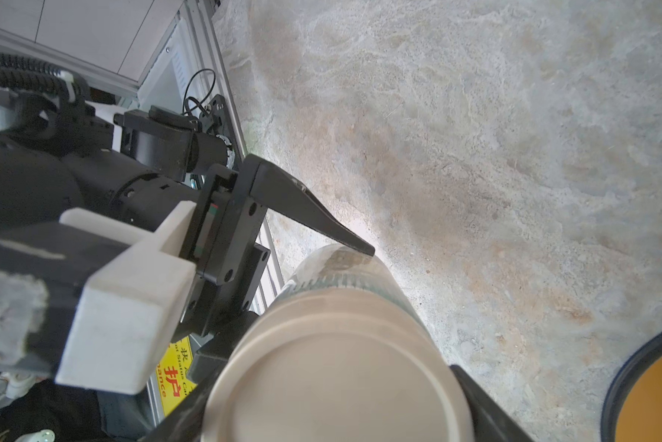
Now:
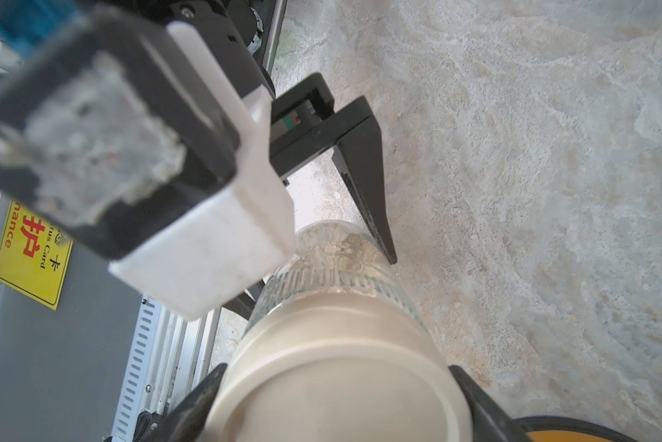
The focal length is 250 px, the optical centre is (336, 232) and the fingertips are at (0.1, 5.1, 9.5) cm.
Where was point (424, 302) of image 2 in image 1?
[468, 271]
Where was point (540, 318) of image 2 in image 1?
[601, 215]
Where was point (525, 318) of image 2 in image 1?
[585, 225]
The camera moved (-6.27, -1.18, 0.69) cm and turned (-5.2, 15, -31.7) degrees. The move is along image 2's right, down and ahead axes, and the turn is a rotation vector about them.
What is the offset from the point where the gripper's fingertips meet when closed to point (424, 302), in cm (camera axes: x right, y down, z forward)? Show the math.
Match in image 1: (468, 271)
Lens distortion: small
With the camera's turn undone = (468, 271) rotated by (5.2, -15, 31.7) degrees = (365, 287)
Disparity in x = 365 - 424 = -59 px
Pixels from centre = 365 - 336 = 29 px
Depth = (focal length * move right - pixels from centre * move ahead) / disparity = (250 * (-6.27) - 29 * 0.69) / (-59) = (-1567.5 - 20.01) / (-59) = -1587.51 / (-59) = 26.9 cm
Right of the camera ≈ 9.5 cm
Down from the camera ≈ 7.1 cm
Offset = (right, down, depth) - fingertips = (9.5, 7.1, 26.9) - (0.1, 5.1, 9.5) = (9.4, 2.0, 17.4) cm
Between the fingers? no
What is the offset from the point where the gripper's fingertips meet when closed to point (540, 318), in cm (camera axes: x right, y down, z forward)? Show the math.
Match in image 1: (601, 215)
Lens distortion: small
With the camera's turn undone = (601, 215) rotated by (5.2, -15, 31.7) degrees = (473, 297)
Disparity in x = 473 - 540 = -67 px
Pixels from centre = 473 - 336 = 137 px
Depth = (focal length * move right - pixels from centre * move ahead) / disparity = (250 * (-6.27) - 137 * 0.69) / (-67) = (-1567.5 - 94.53) / (-67) = -1662.03 / (-67) = 24.8 cm
Right of the camera ≈ 20.3 cm
Down from the camera ≈ 8.0 cm
Offset = (right, down, depth) - fingertips = (20.3, 8.0, 24.8) - (0.1, 5.1, 9.5) = (20.2, 2.9, 15.3) cm
Between the fingers? no
